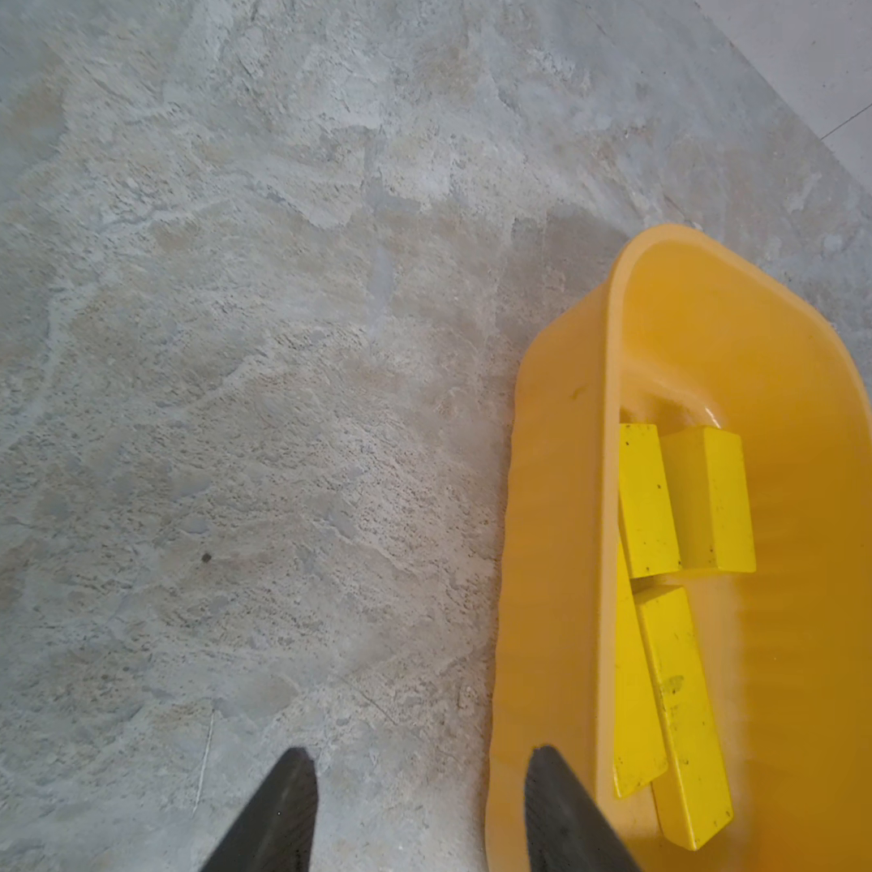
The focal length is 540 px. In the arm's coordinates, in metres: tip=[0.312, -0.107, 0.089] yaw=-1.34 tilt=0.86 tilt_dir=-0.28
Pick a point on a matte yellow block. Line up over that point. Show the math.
Matte yellow block: at (642, 475)
Spot straight below the gripper: (294, 700)
Gap right in the picture: about 0.136 m
Gap up in the picture: about 0.073 m
Picture right, in the arm's axes = (cos(yaw), sin(yaw)) = (cos(-1.34), sin(-1.34)) = (0.229, -0.973)
Picture up, in the arm's axes = (-sin(yaw), cos(yaw)) = (0.973, 0.229)
Move = gap right * picture right + gap up * picture up = 0.136 * (0.229, -0.973) + 0.073 * (0.973, 0.229) = (0.102, -0.116) m
Goal = tip + move = (0.312, -0.107) + (0.102, -0.116) = (0.414, -0.223) m
Distance to move = sqrt(0.102^2 + (-0.116)^2) = 0.154 m
Lined up already (within 0.02 m)? 0.154 >= 0.02, so no
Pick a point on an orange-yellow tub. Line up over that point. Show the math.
Orange-yellow tub: at (691, 343)
Spot straight below the gripper: (294, 700)
Gap right in the picture: about 0.165 m
Gap up in the picture: about 0.131 m
Picture right, in the arm's axes = (cos(yaw), sin(yaw)) = (cos(-1.34), sin(-1.34)) = (0.229, -0.973)
Picture up, in the arm's axes = (-sin(yaw), cos(yaw)) = (0.973, 0.229)
Move = gap right * picture right + gap up * picture up = 0.165 * (0.229, -0.973) + 0.131 * (0.973, 0.229) = (0.165, -0.131) m
Goal = tip + move = (0.312, -0.107) + (0.165, -0.131) = (0.477, -0.238) m
Distance to move = sqrt(0.165^2 + (-0.131)^2) = 0.211 m
Lined up already (within 0.02 m)? 0.211 >= 0.02, so no
